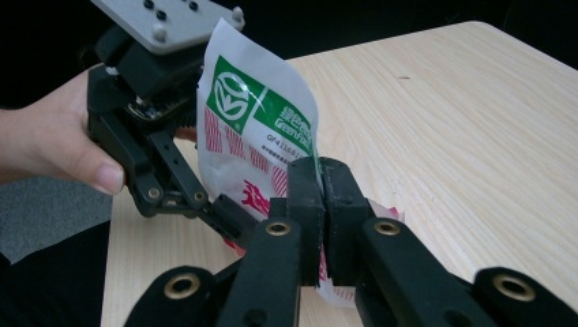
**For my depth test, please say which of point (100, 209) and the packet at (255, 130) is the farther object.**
point (100, 209)

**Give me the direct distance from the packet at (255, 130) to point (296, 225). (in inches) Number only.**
1.9

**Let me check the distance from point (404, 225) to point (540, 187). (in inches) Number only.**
11.6

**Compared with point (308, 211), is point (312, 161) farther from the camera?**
yes

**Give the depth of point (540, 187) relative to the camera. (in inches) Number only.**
10.9

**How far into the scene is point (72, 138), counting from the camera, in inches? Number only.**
6.5

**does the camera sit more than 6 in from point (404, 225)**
no

